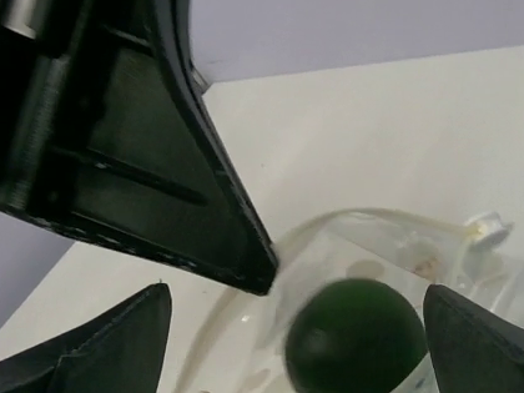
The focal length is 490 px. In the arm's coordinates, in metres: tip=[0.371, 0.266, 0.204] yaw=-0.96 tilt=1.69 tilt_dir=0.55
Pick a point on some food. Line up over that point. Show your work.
Food: pixel (354, 341)
Where the gripper would land: (347, 361)
Offset right in the image ≈ 0.004 m
Offset up in the image ≈ 0.006 m
Image right, in the arm's axes = (cos(yaw), sin(yaw)) = (cos(-0.96), sin(-0.96)) = (0.574, -0.819)
Image up, in the arm's axes = (-sin(yaw), cos(yaw)) = (0.819, 0.574)
Move = offset right · image right + offset up · image up = 0.004 · (0.574, -0.819) + 0.006 · (0.819, 0.574) = (0.007, 0.000) m
Target = tip + move = (0.371, 0.266) + (0.007, 0.000) = (0.378, 0.266) m
Length of the move = √(0.007² + 0.000²) = 0.007 m
Lined up before moving (within 0.02 m)? 0.007 < 0.02, so yes
